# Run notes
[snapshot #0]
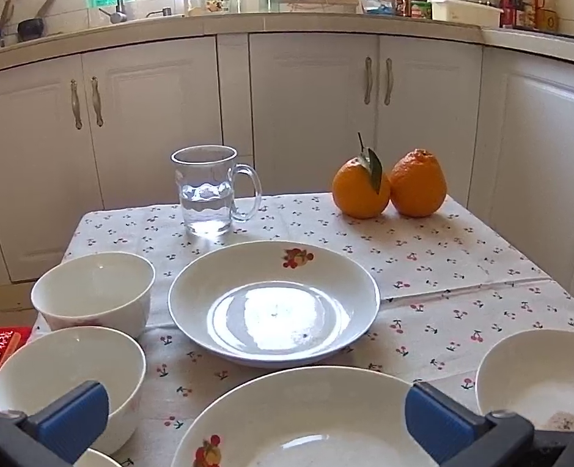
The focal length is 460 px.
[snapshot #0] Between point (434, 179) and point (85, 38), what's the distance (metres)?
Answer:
0.954 m
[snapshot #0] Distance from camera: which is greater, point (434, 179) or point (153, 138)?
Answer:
Point (153, 138)
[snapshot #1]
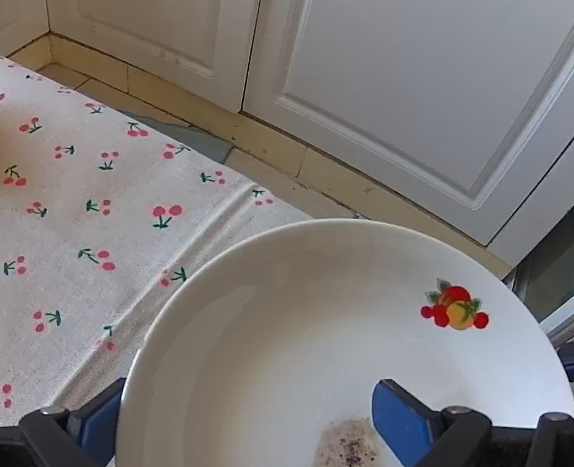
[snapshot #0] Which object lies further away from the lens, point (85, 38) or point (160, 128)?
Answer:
Point (160, 128)
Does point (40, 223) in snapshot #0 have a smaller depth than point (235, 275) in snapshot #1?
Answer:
No
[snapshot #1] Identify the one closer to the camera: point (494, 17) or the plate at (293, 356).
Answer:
The plate at (293, 356)
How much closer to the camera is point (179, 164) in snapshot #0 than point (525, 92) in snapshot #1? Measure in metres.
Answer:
0.112 m
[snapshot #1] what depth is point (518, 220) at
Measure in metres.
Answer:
0.793 m
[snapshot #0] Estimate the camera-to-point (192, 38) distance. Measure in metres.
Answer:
1.138 m
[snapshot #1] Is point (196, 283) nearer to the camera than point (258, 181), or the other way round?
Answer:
Point (196, 283)
